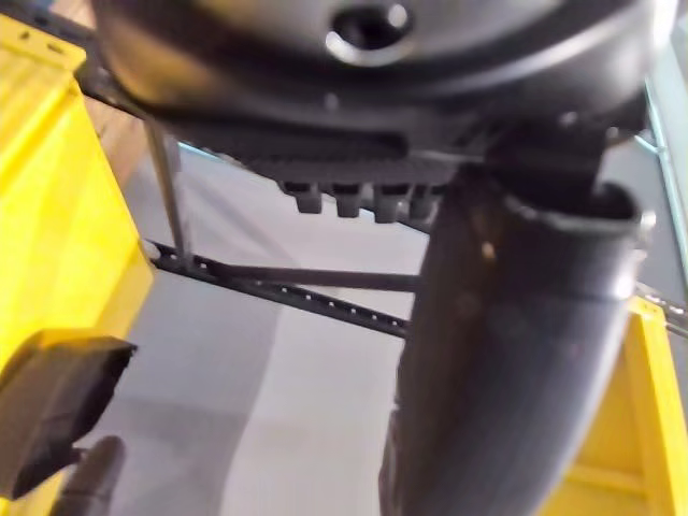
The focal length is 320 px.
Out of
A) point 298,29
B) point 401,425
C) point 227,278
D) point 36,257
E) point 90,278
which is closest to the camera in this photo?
point 298,29

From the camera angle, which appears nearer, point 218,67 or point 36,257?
point 218,67

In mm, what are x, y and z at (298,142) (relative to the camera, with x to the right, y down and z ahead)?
(-10, -21, 51)

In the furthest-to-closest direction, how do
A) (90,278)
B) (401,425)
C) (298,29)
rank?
1. (90,278)
2. (401,425)
3. (298,29)

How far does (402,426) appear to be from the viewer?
7.1cm

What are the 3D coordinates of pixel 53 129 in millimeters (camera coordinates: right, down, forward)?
(-217, -105, 223)

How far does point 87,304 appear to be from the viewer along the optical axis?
38.0 centimetres

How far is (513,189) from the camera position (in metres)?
0.05

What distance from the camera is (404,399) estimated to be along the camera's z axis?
0.07 meters

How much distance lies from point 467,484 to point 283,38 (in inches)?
3.08

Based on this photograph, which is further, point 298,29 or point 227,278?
point 227,278

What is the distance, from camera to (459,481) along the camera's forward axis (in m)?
0.06

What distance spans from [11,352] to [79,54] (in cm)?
23.9

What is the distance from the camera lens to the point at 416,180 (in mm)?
62

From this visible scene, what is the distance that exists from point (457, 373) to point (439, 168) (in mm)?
36

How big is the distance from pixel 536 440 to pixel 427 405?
0.062 feet

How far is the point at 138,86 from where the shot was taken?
0.153 ft

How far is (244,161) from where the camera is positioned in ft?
0.19

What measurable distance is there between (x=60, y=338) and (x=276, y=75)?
0.43 meters

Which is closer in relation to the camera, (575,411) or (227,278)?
(575,411)

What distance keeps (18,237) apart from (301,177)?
0.28 meters

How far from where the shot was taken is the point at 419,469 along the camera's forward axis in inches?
2.63

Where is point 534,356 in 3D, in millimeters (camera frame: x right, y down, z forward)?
(27, 12, 49)
